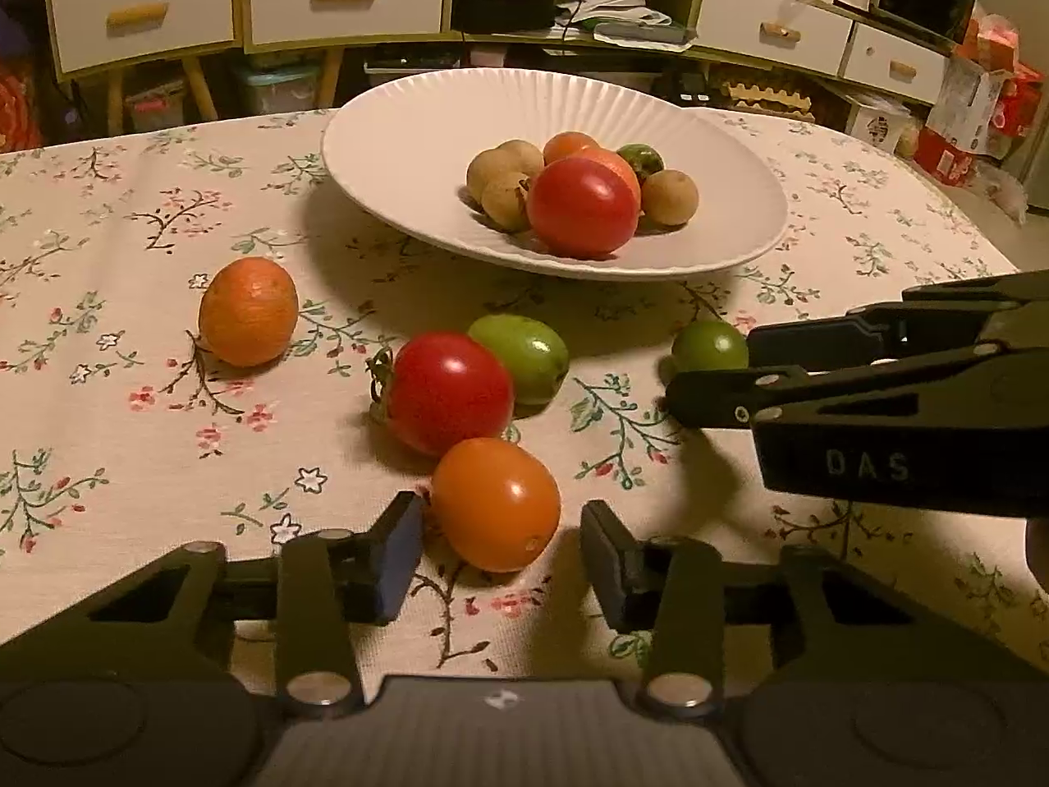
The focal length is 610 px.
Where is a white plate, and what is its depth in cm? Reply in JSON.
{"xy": [403, 143], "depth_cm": 27.7}
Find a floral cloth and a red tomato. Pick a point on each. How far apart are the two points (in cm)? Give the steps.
Floral cloth: at (52, 432), depth ≈ 16.7 cm
Red tomato: at (581, 206), depth ≈ 20.8 cm
Gap across the image ≈ 19.7 cm
Depth gap = 20.8 − 16.7 = 4.1 cm
Distance = √(gap across the image² + depth gap²) = √(19.7² + 4.1²) = 20.1 cm
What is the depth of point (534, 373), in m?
0.190
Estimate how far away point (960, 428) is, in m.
0.087
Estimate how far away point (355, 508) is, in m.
0.167
